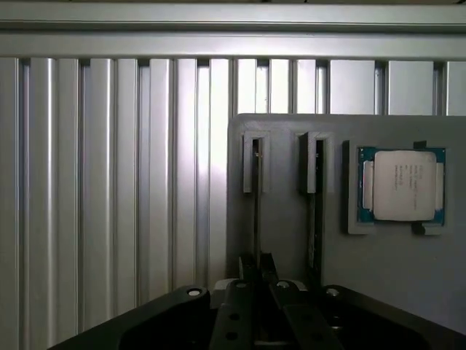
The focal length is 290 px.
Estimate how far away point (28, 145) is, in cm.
19.2
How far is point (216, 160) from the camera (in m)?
0.19
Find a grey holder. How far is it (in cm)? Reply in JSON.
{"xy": [283, 146], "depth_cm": 18.4}
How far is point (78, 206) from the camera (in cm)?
19.2
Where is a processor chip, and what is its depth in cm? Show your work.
Position in the image: (403, 187)
Opposite edges: (359, 184), (443, 186)
Apparent size = √((443 - 359)² + (186 - 184)²) = 84 px
Physical size ≈ 5.2 cm
Distance from the camera = focal length · physical size / apparent size = 290 · 5.2 / 84 = 18.0 cm
